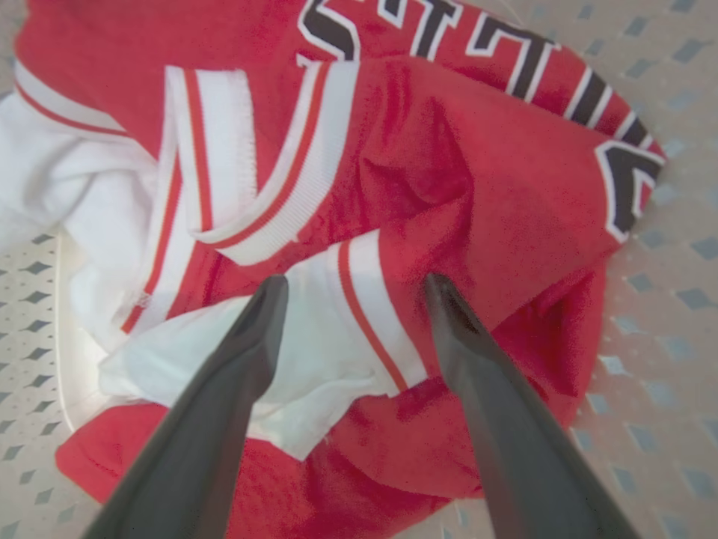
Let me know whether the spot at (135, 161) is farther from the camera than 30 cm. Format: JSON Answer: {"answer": false}
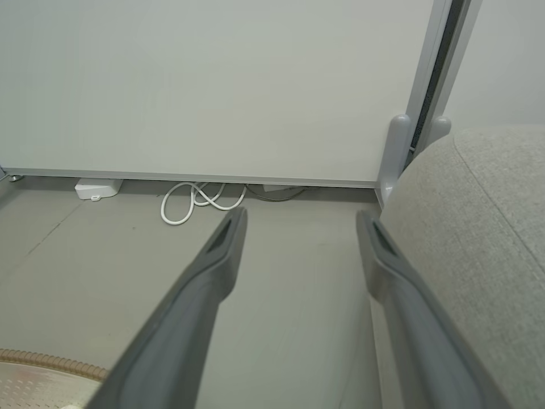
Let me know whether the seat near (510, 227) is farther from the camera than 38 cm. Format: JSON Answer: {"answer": false}
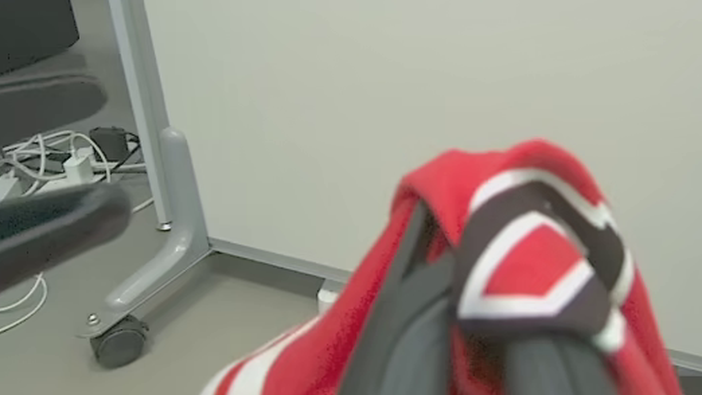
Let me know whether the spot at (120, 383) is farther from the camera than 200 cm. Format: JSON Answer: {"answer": false}
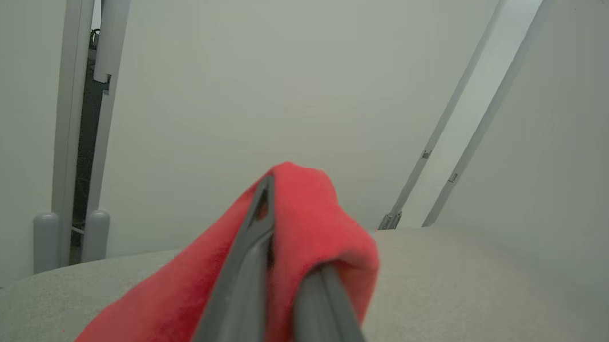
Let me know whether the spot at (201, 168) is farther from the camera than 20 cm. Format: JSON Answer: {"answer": true}
